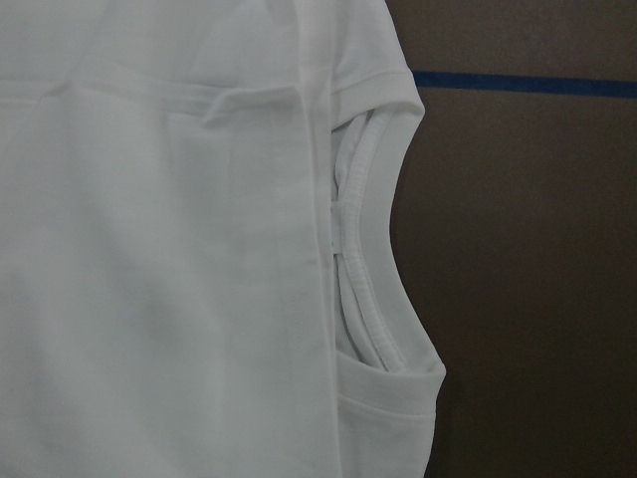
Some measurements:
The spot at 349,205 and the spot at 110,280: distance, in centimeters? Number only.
14.8
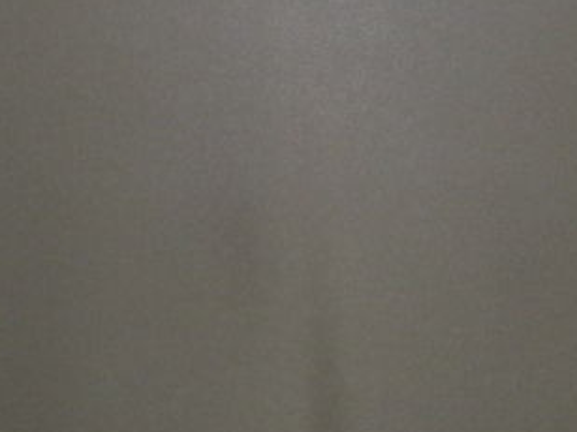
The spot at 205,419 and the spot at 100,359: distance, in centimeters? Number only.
3.6
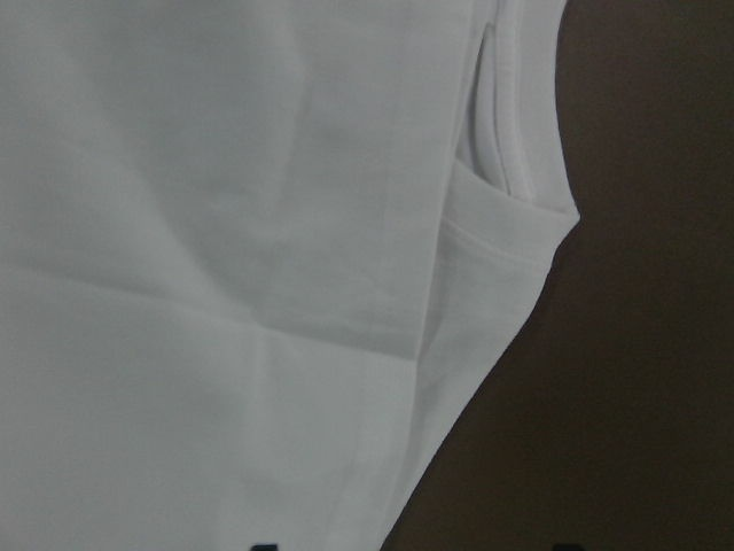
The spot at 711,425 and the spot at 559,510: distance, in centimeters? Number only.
8.2
